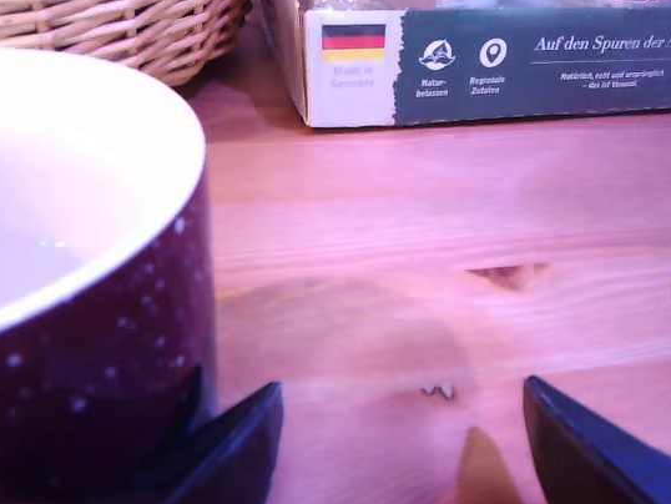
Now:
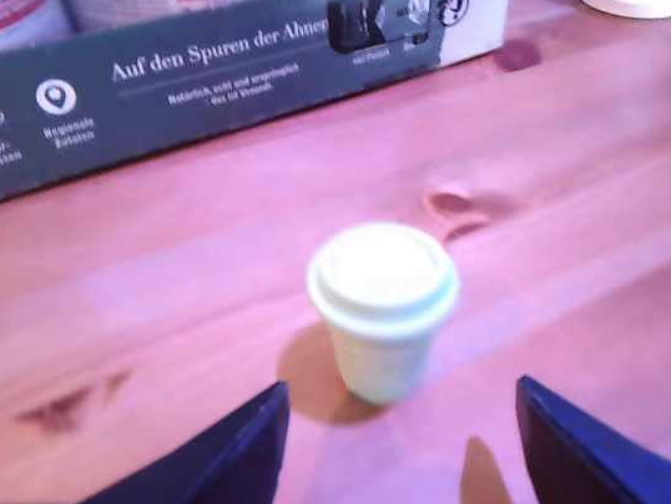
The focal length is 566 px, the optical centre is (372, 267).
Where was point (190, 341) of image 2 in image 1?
[592, 255]
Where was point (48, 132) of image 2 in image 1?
[472, 80]
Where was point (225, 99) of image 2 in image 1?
[599, 85]
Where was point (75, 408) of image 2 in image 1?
[513, 276]
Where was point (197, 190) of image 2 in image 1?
[567, 152]
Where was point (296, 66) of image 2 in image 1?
[662, 72]
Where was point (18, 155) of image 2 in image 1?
[445, 92]
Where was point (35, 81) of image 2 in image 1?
[487, 37]
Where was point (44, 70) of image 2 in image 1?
[496, 30]
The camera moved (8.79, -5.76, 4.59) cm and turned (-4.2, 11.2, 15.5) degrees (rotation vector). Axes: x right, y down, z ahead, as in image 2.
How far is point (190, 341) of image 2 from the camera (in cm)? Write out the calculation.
In image 1: (592, 255)
Lens distortion: small
With the camera's turn undone = (592, 255) rotated by (4.2, -11.2, -15.5) degrees = (459, 174)
Parallax in x = 459 - 190 = 269 px
Pixels from centre = 459 - 372 = 87 px
Depth = (focal length · move right - pixels from centre · move ahead) / parallax = (566 · 8.79 - 87 · 4.59) / 269 = (4975.14 - 399.33) / 269 = 4575.81 / 269 = 17.0 cm
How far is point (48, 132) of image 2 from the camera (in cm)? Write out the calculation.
In image 1: (472, 80)
Lens distortion: small
With the camera's turn undone = (472, 80) rotated by (4.2, -11.2, -15.5) degrees = (303, 29)
Parallax in x = 303 - 48 = 255 px
Pixels from centre = 303 - 372 = -69 px
Depth = (focal length · move right - pixels from centre · move ahead) / parallax = (566 · 8.79 - (-69) · 4.59) / 255 = (4975.14 - (-316.71)) / 255 = 5291.85 / 255 = 20.8 cm
